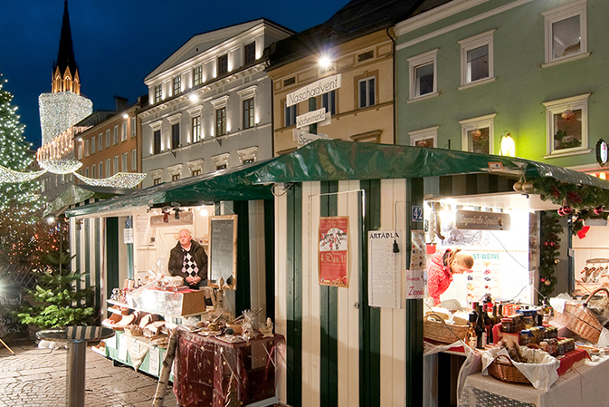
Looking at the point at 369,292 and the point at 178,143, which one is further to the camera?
the point at 178,143

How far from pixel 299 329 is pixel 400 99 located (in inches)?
594

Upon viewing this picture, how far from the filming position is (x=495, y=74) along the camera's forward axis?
16517 millimetres

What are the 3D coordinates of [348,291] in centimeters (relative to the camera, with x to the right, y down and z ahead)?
(42, 84, 477)

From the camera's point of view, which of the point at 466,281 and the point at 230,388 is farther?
the point at 466,281

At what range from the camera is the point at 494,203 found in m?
6.69

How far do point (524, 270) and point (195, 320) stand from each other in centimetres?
470

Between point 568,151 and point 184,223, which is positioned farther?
point 568,151

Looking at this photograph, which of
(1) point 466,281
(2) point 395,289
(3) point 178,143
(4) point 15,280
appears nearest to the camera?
(2) point 395,289

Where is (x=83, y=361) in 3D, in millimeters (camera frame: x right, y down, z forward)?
(-2104, 1500, 4610)

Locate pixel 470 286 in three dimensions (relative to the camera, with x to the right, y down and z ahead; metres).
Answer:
(2.30, 1.17, 7.10)

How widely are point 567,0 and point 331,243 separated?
1382cm

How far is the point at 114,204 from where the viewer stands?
700cm

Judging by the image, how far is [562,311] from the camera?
5652 millimetres

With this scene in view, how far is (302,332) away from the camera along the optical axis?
515cm

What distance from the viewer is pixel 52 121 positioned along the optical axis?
16464 millimetres

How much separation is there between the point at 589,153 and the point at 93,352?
13700 millimetres

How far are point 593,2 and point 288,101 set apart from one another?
12.6 metres

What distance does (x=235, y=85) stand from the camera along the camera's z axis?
2609cm

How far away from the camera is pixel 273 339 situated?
5.31m

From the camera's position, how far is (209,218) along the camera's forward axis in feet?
23.6

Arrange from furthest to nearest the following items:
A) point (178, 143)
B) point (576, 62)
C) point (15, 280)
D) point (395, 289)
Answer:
point (178, 143), point (576, 62), point (15, 280), point (395, 289)

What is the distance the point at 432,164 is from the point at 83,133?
42042 millimetres
